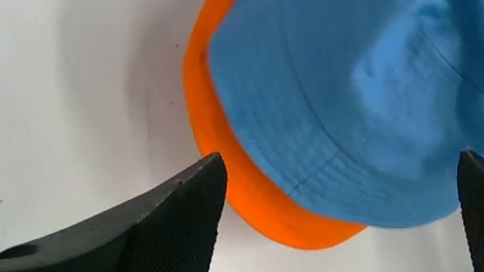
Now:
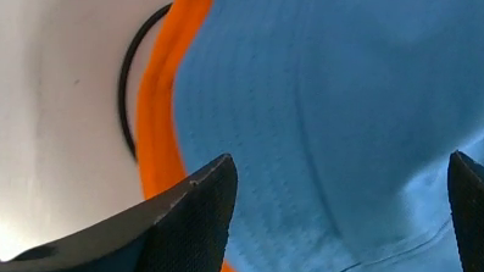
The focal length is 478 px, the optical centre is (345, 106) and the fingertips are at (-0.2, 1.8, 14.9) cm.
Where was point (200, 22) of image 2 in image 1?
[224, 14]
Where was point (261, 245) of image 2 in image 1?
[273, 144]
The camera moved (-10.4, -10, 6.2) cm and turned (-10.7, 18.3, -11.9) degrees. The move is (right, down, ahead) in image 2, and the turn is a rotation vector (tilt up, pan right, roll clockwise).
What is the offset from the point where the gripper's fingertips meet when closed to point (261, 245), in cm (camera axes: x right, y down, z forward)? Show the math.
In image 1: (273, 144)
Lens distortion: small
With the camera's turn undone = (273, 144) rotated by (10.7, -18.3, 11.9) degrees = (105, 19)
Shift in y = 19 − 245 = -226 px
Pixels from centre = 19 − 106 = -87 px
Depth = (focal length × move down − pixels from centre × move ahead) / shift = (478 × (-10) − (-87) × 6.2) / (-226) = (-4780 − (-539.4)) / (-226) = -4240.6 / (-226) = 18.8 cm
Right of the camera = (x − centre x) × depth / focal length = (261 − 345) × 18.8 / 478 = -3.3 cm
Down from the camera = (y − centre y) × depth / focal length = (245 − 106) × 18.8 / 478 = 5.5 cm
Offset = (right, down, depth) − fingertips = (-3.3, 5.5, 18.8) − (-0.2, 1.8, 14.9) = (-3.1, 3.7, 3.9) cm
Would the fingertips close on that exact spot? no
